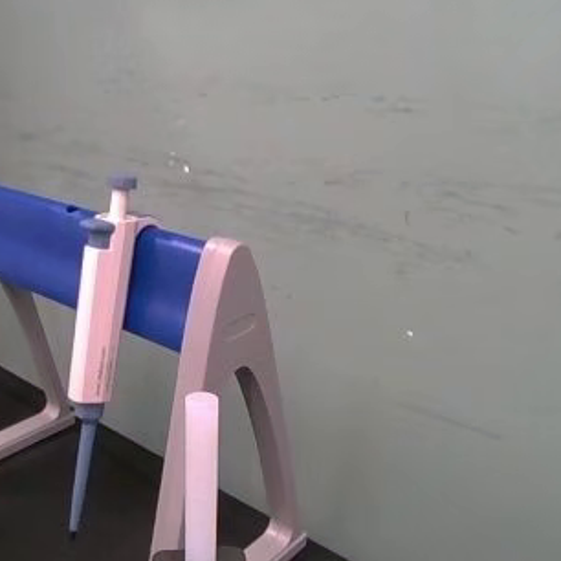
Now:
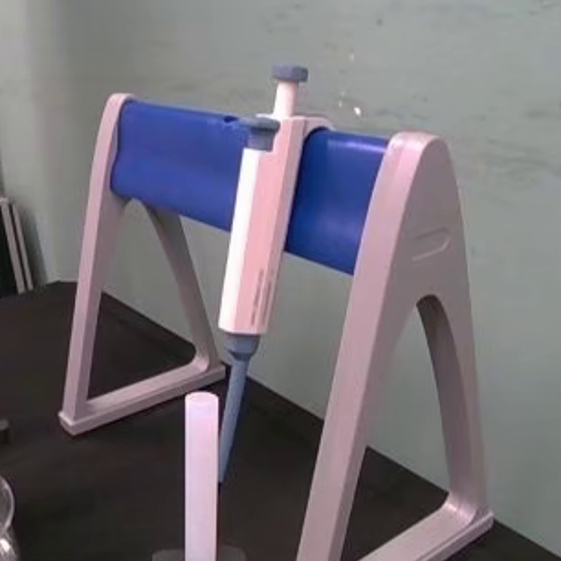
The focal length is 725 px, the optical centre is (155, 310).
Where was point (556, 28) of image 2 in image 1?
[344, 113]
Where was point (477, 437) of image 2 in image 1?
[289, 473]
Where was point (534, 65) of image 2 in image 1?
[329, 141]
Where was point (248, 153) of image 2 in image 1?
[88, 250]
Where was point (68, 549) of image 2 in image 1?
out of view
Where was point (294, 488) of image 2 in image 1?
[141, 525]
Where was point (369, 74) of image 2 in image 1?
[195, 138]
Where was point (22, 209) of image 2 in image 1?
out of view
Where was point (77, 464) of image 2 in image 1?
out of view
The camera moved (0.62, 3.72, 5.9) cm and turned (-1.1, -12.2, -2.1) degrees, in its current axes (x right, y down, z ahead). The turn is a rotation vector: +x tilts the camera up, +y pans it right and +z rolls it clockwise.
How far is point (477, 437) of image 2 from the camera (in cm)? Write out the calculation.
Same point in image 1: (289, 473)
Lens distortion: small
With the camera's turn undone = (289, 473) rotated by (1.1, 12.2, 2.1) degrees = (450, 476)
Parallax in y = 476 - 437 = 39 px
Pixels from centre = 476 - 310 = 166 px
Depth = (focal length * move down - pixels from centre * move ahead) / parallax = (725 * 3.72 - 166 * 5.9) / 39 = (2697 - 979.4) / 39 = 1717.6 / 39 = 44.0 cm
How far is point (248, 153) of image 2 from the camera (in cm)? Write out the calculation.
Same point in image 1: (88, 250)
Lens distortion: small
With the camera's turn undone = (88, 250) rotated by (1.1, 12.2, 2.1) degrees = (246, 236)
Parallax in y = 236 - 153 = 83 px
Pixels from centre = 236 - 310 = -74 px
Depth = (focal length * move down - pixels from centre * move ahead) / parallax = (725 * 3.72 - (-74) * 5.9) / 83 = (2697 - (-436.6)) / 83 = 3133.6 / 83 = 37.8 cm
